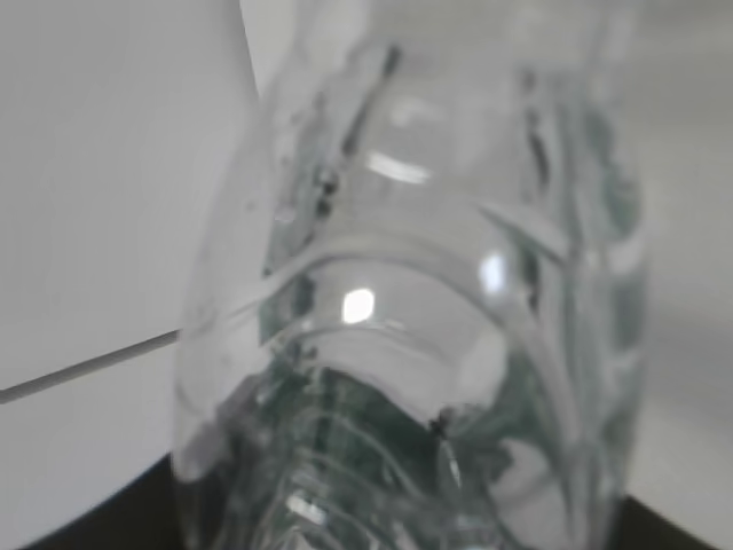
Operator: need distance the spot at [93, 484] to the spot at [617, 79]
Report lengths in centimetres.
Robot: 40 centimetres
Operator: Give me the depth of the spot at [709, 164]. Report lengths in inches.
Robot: 8 inches
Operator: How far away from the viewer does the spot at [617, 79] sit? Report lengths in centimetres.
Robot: 22 centimetres
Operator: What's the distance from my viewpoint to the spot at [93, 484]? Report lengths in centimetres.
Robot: 39 centimetres
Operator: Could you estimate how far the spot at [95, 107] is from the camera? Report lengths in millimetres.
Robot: 374 millimetres
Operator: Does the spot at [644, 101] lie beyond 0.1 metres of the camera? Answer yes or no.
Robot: yes
